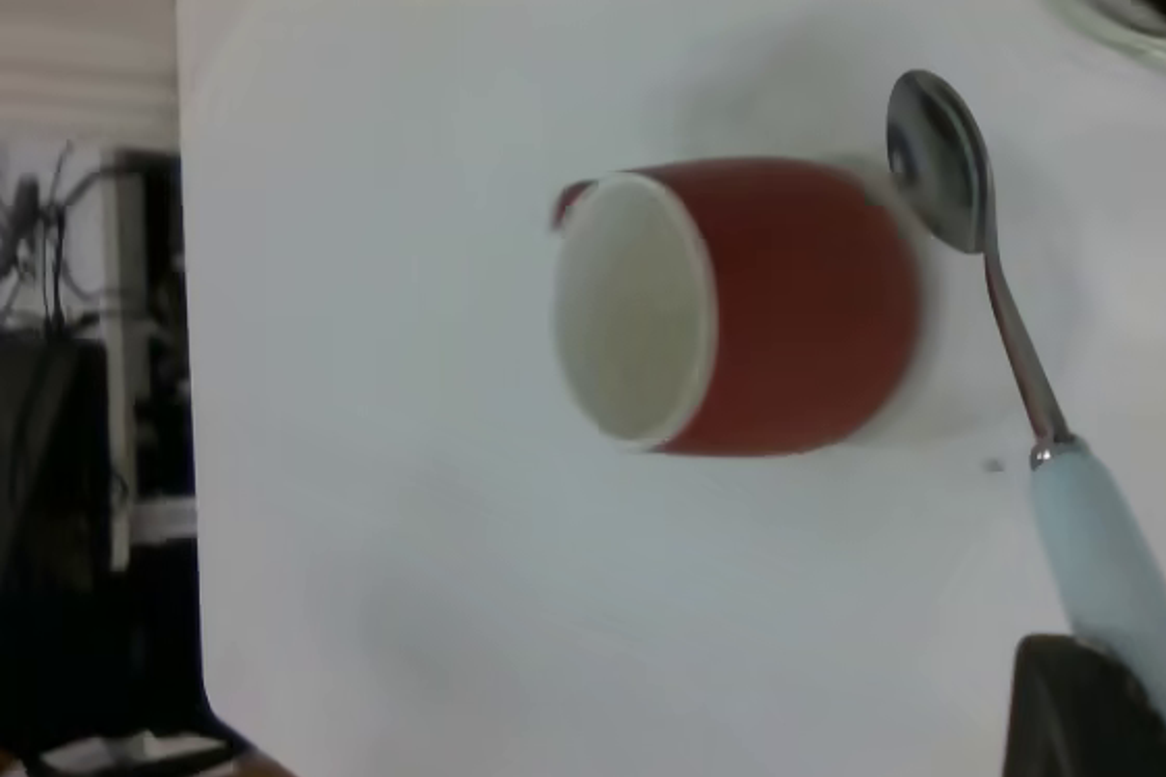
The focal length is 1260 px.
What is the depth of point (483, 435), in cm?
59.8
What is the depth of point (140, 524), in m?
1.36
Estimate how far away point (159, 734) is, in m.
2.23
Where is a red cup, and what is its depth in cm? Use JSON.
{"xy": [767, 300], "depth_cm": 34.2}
